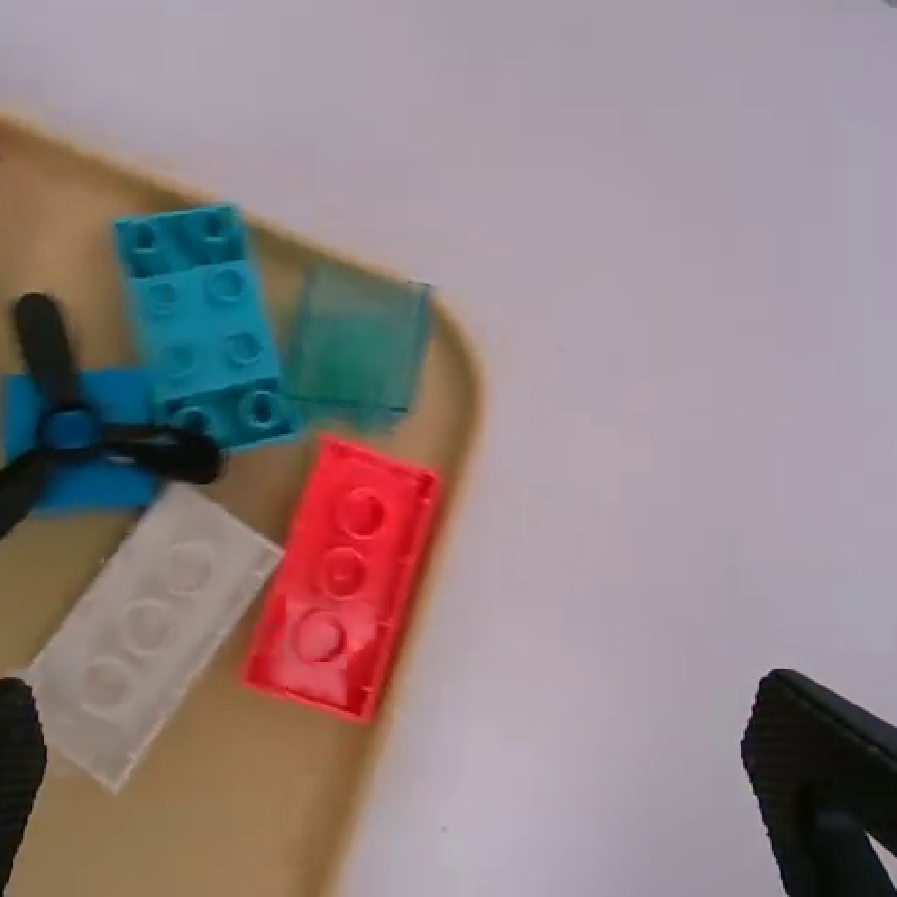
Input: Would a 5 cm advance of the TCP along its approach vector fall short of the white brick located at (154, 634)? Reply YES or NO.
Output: YES
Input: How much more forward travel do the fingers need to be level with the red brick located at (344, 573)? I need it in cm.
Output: About 8.3 cm
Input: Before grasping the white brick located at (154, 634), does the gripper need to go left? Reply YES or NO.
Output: YES
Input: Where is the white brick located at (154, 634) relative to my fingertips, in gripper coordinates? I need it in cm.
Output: 5.6 cm left, 4.2 cm down and 6.6 cm forward
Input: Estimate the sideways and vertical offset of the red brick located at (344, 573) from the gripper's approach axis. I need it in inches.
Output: 0.5 in left and 1.5 in down
